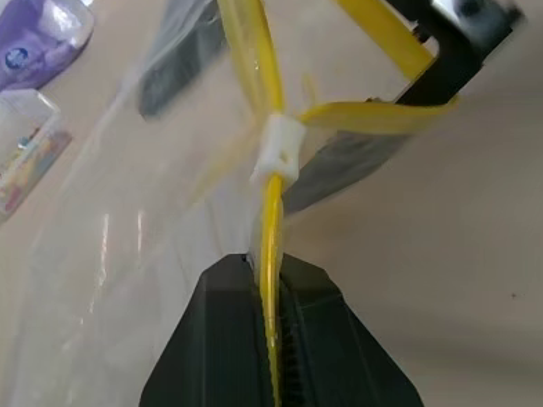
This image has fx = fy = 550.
Comparing pixel column 102, row 3 with pixel column 332, row 320, the object at greater depth is pixel column 102, row 3.
Pixel column 463, row 3 and pixel column 21, row 127 differ in depth, and the closer of them is pixel column 463, row 3.
The camera sees pixel column 293, row 128 at a depth of 8.8 centimetres.
The distance from pixel column 293, row 128 to pixel column 463, row 3 is 7.1 centimetres.
Weighing pixel column 263, row 200 against pixel column 406, row 6 for camera distance, the nearer is pixel column 263, row 200.
